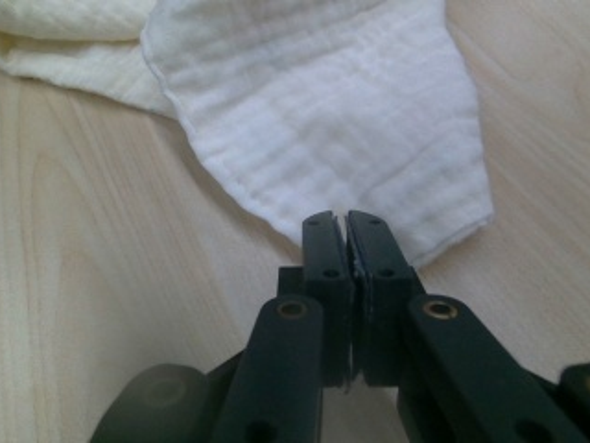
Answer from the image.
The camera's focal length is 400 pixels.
Which of the point at (520, 305) and the point at (4, 59) is at the front, depth-wise?
=> the point at (520, 305)
what is distance of the point at (277, 419) to the camera
=> 47 mm
Which lies at the greater depth: the point at (21, 67) or the point at (244, 338)?
=> the point at (21, 67)
Guess how far the point at (583, 222) is from the lens.
=> 113 mm
Depth estimate for the point at (570, 19), please.
=> 150 mm
Estimate, in the real 3D scene, the distance from the point at (583, 222) to the point at (520, 305).
=> 33 mm
Length of the straight line joining the point at (570, 19) and the point at (21, 67)?
=> 216 mm
